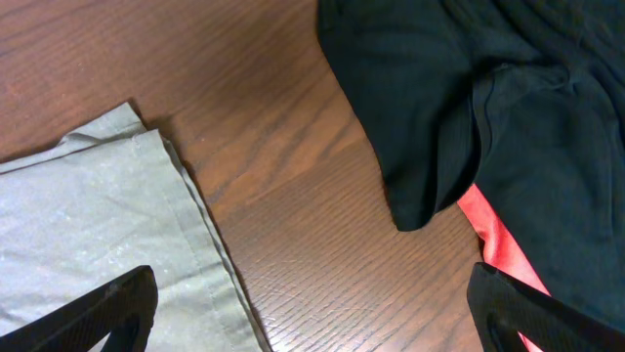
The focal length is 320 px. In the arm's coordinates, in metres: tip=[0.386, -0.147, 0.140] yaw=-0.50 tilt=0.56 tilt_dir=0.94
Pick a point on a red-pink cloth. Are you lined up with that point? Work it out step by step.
Red-pink cloth: pixel (504, 255)
Going straight down, the gripper lands at: (294, 244)
Error right in the picture ≈ 0.166 m
Error up in the picture ≈ -0.010 m
Picture right, in the arm's axes = (cos(yaw), sin(yaw)) = (cos(-0.50), sin(-0.50)) = (0.878, -0.479)
Picture up, in the arm's axes = (-sin(yaw), cos(yaw)) = (0.479, 0.878)
Move = error right × picture right + error up × picture up = 0.166 × (0.878, -0.479) + (-0.010) × (0.479, 0.878) = (0.141, -0.088) m
Goal = tip + move = (0.386, -0.147) + (0.141, -0.088) = (0.527, -0.235) m
Distance to move = √(0.141² + (-0.088)²) = 0.166 m
Lined up (within 0.02 m)? 0.166 ≥ 0.02, so no
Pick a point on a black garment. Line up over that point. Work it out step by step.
Black garment: pixel (482, 79)
Going straight down, the gripper lands at: (294, 244)
Error right in the picture ≈ 0.139 m
Error up in the picture ≈ 0.124 m
Picture right, in the arm's axes = (cos(yaw), sin(yaw)) = (cos(-0.50), sin(-0.50)) = (0.878, -0.479)
Picture up, in the arm's axes = (-sin(yaw), cos(yaw)) = (0.479, 0.878)
Move = error right × picture right + error up × picture up = 0.139 × (0.878, -0.479) + 0.124 × (0.479, 0.878) = (0.181, 0.042) m
Goal = tip + move = (0.386, -0.147) + (0.181, 0.042) = (0.567, -0.105) m
Distance to move = √(0.181² + 0.042²) = 0.186 m
Already lined up (within 0.02 m)? 0.186 ≥ 0.02, so no
